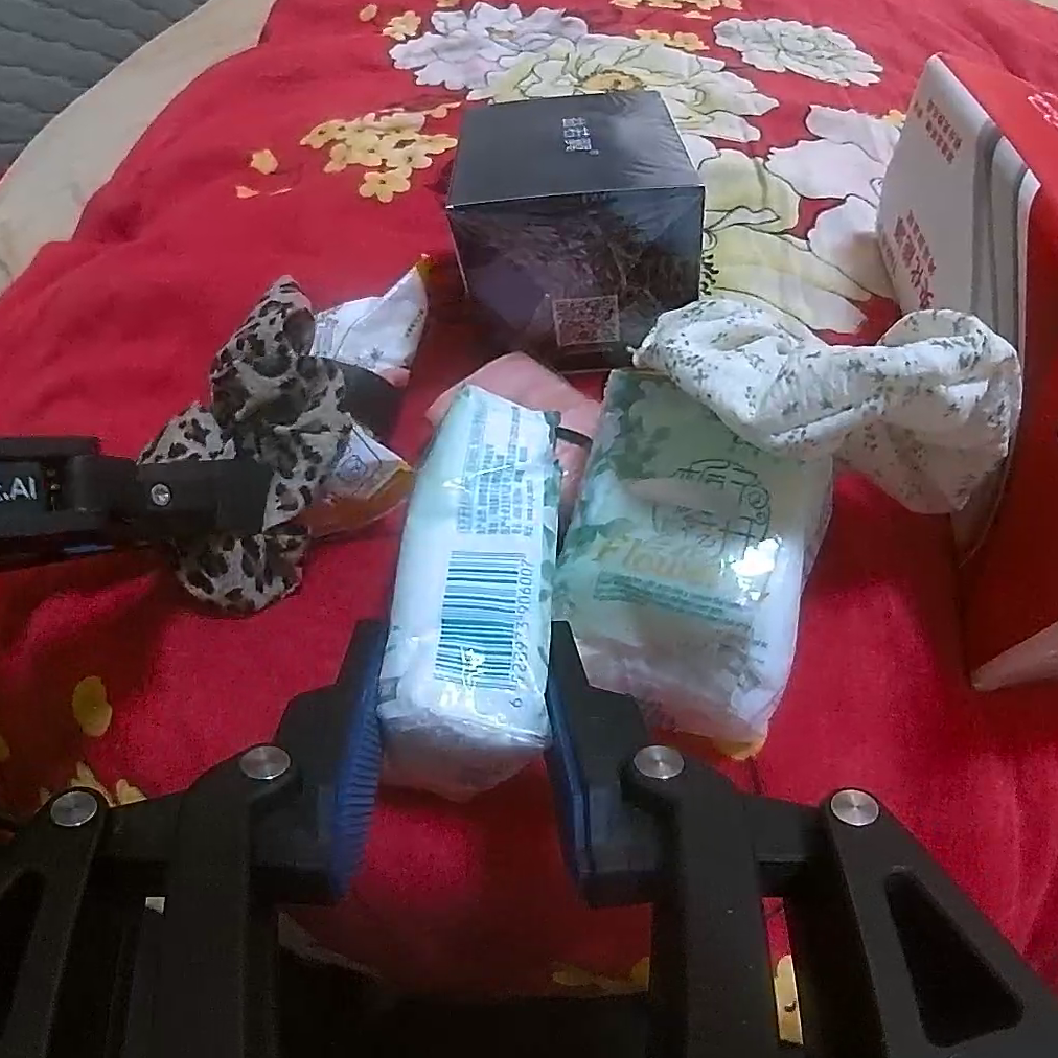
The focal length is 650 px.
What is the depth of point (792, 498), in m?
0.12
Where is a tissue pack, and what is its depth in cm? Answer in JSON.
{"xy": [473, 552], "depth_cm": 11.2}
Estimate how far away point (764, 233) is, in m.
0.22
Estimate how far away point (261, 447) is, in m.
0.16
